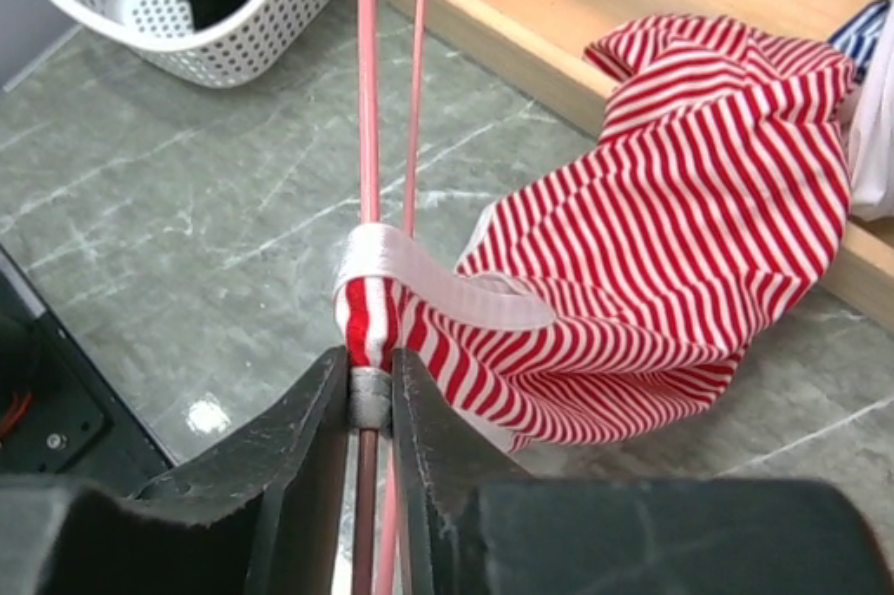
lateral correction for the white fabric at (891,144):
right 27.3 cm
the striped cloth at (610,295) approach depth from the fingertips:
17.1 cm
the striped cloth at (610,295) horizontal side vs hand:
right
